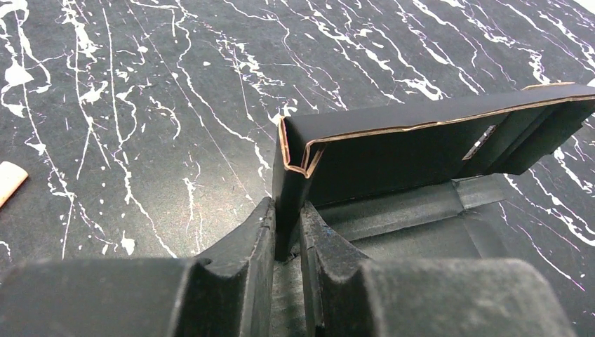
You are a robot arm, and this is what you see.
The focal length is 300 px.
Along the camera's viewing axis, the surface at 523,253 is 205 mm out.
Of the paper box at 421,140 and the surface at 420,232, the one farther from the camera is the surface at 420,232.
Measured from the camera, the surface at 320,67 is 261 mm away.
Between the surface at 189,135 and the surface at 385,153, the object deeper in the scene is the surface at 189,135.
